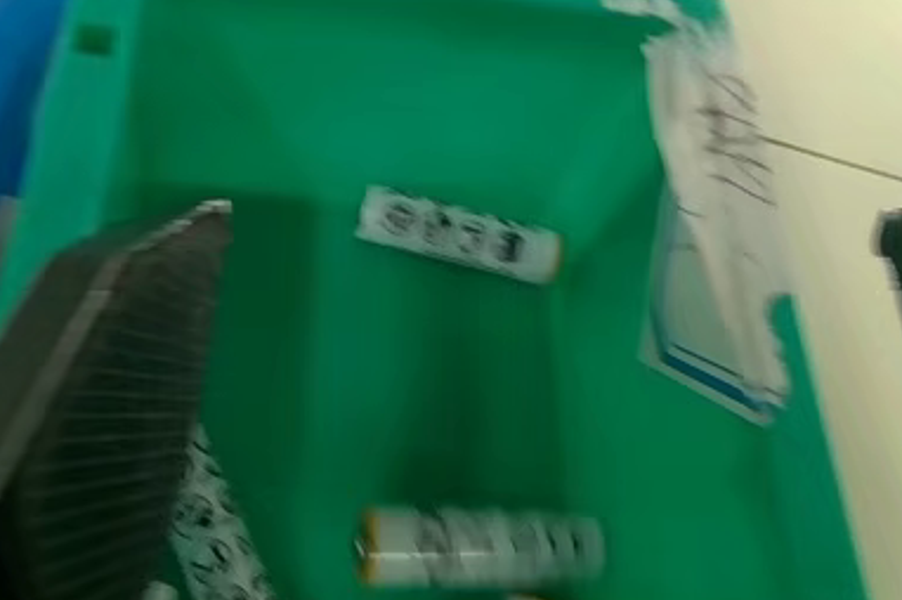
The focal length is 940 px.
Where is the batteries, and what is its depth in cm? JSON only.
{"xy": [461, 237], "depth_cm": 22.6}
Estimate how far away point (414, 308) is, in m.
0.22
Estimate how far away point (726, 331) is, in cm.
14.7
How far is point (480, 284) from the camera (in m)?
0.23
